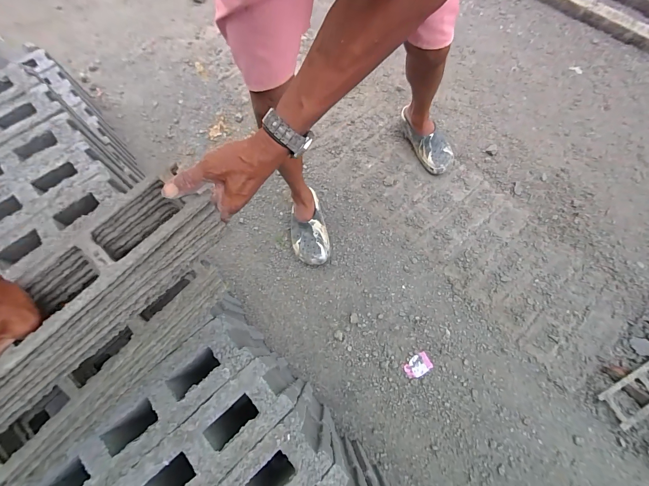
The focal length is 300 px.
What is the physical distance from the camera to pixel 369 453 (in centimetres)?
81.0

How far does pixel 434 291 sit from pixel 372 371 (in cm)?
30.7

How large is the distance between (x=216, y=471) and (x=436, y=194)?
965 mm

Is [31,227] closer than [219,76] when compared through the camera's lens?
Yes

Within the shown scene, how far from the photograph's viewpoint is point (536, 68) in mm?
1266

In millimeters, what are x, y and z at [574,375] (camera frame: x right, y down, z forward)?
(713, 377, 861)

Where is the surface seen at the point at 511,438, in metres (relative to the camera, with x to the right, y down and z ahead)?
(0.499, 0.524, 0.807)

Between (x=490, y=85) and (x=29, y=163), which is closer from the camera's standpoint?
(x=29, y=163)

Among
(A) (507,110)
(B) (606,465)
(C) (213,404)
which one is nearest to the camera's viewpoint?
(C) (213,404)

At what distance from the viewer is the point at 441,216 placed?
1027 millimetres

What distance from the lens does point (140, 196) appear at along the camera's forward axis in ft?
1.213

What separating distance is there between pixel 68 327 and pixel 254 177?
246 mm

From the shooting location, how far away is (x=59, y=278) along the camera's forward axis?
348 mm

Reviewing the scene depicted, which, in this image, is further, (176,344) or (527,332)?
(527,332)

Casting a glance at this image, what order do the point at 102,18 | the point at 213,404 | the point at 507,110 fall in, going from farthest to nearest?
the point at 102,18 → the point at 507,110 → the point at 213,404

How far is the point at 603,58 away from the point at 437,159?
3.094 feet

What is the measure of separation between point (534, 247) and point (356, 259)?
1.925 ft

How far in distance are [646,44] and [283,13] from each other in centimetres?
174.2

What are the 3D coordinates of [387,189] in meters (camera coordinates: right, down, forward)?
(0.218, -0.188, 1.053)

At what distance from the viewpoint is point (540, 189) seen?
3.463 ft

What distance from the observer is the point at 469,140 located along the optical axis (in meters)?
1.131

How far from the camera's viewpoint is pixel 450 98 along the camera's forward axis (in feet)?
3.926

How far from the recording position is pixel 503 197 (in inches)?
41.64
